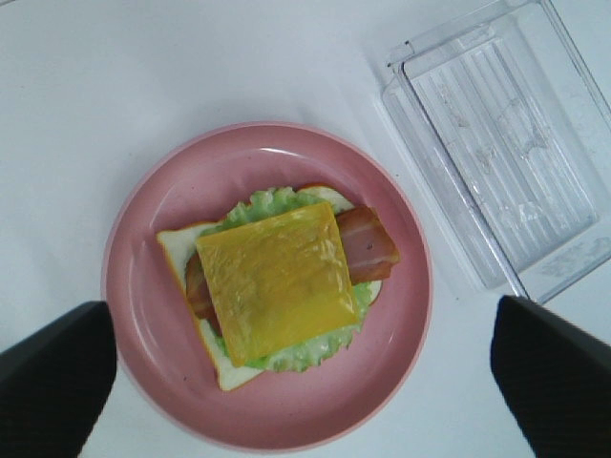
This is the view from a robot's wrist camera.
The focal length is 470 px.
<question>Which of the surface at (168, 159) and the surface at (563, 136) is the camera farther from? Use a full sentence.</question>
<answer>Between the surface at (168, 159) and the surface at (563, 136), the greater distance from the camera belongs to the surface at (563, 136).</answer>
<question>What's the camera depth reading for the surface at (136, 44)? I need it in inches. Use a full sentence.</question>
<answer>The depth of the surface at (136, 44) is 12.7 inches.</answer>
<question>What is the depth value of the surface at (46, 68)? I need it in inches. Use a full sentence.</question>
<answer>The range from the camera to the surface at (46, 68) is 12.2 inches.</answer>
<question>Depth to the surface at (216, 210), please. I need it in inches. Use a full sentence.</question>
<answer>The camera sees the surface at (216, 210) at a depth of 12.5 inches.</answer>
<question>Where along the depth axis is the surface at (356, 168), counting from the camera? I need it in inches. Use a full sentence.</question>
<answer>From the look of it, the surface at (356, 168) is 12.8 inches from the camera.</answer>
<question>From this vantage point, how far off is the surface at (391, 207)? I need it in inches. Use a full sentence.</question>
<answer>Relative to the camera, the surface at (391, 207) sits at a depth of 12.8 inches.</answer>
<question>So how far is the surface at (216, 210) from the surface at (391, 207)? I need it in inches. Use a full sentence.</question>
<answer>The segment joining the surface at (216, 210) and the surface at (391, 207) has a length of 4.7 inches.</answer>
